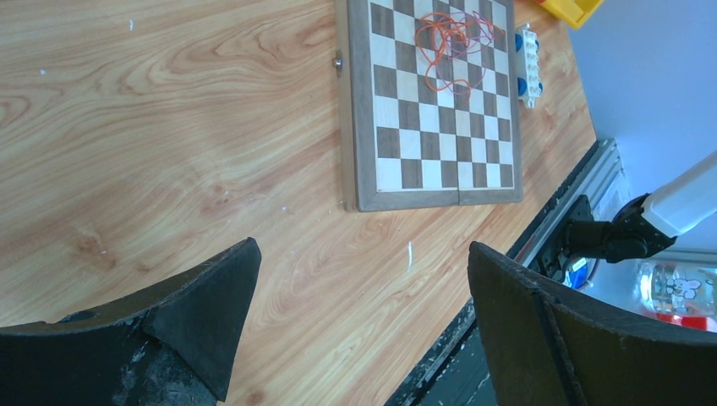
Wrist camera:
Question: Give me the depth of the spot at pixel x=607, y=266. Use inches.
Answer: About 28.8 in.

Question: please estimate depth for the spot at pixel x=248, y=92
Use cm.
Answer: About 30.6 cm.

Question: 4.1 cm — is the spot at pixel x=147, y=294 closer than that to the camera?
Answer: No.

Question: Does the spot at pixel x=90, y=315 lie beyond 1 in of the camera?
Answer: Yes.

